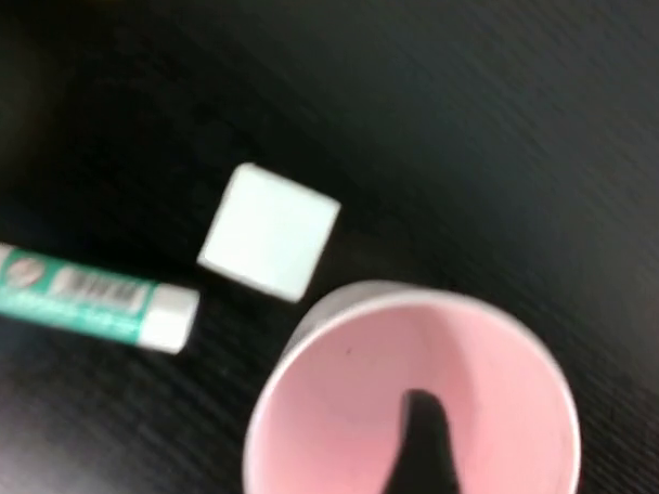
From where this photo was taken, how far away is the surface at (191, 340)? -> 9.5 inches from the camera.
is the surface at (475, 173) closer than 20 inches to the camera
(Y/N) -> Y
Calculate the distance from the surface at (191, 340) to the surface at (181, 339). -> ~0.4 inches
